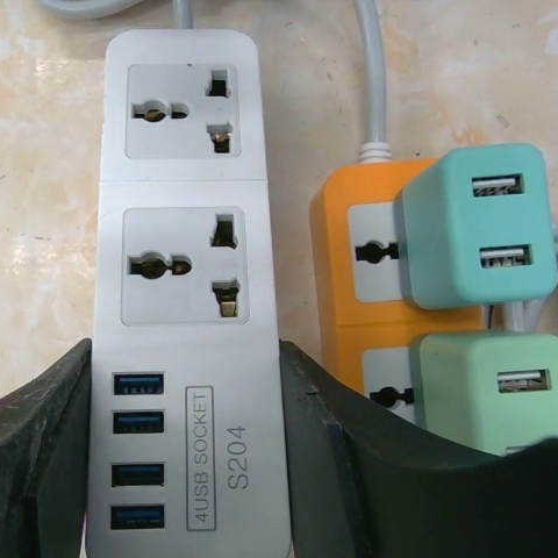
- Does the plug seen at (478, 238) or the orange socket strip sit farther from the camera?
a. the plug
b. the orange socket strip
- b
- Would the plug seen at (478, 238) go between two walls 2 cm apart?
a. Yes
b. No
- b
